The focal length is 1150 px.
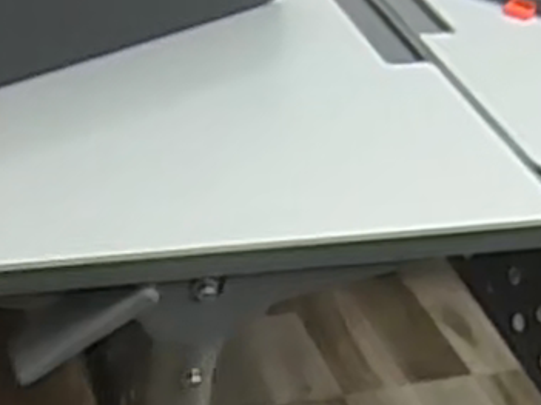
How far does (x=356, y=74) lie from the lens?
3.070 feet

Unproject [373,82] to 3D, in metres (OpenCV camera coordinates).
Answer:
(0.081, -0.096, 0.927)

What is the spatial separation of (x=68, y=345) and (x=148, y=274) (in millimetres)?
70

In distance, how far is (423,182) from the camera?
837mm

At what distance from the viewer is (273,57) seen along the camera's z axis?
3.098 ft

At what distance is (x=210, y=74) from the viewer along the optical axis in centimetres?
91.5

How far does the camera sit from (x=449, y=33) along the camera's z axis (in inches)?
40.91

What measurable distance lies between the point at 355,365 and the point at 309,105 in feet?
2.386

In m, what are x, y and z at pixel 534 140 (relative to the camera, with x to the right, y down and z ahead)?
(0.219, -0.052, 0.987)

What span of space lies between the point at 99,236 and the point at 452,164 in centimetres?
27.1

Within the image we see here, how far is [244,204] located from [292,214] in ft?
0.110

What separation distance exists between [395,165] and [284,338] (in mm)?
732

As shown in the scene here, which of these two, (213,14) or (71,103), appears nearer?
(71,103)

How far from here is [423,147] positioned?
2.850 ft

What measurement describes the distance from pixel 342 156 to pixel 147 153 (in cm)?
14.5

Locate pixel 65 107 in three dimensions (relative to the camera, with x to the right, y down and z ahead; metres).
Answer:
(-0.152, -0.071, 0.840)

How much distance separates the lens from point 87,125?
0.830 m

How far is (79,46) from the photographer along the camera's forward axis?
2.882 feet

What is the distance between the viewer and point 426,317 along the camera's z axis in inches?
61.67
